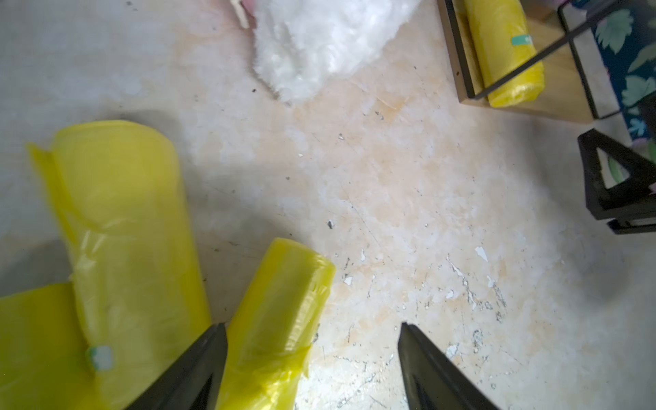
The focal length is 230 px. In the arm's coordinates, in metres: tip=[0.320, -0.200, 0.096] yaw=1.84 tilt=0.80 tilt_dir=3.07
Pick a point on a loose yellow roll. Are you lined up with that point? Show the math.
Loose yellow roll: at (277, 305)
Spot straight below the gripper: (295, 321)
Offset right in the image ≈ -0.010 m
Offset up in the image ≈ 0.008 m
Image right, in the arm's axes = (cos(yaw), sin(yaw)) = (cos(1.84), sin(1.84)) = (-0.266, 0.964)
Image up, in the arm's axes = (-sin(yaw), cos(yaw)) = (-0.964, -0.266)
Move = offset right × image right + offset up × image up = -0.010 × (-0.266, 0.964) + 0.008 × (-0.964, -0.266) = (-0.005, -0.012) m
Goal = tip + move = (0.320, -0.200) + (-0.005, -0.012) = (0.315, -0.212) m
Length of the move = √((-0.005)² + (-0.012)²) = 0.013 m
Lined up (within 0.02 m)? 0.013 < 0.02, so yes
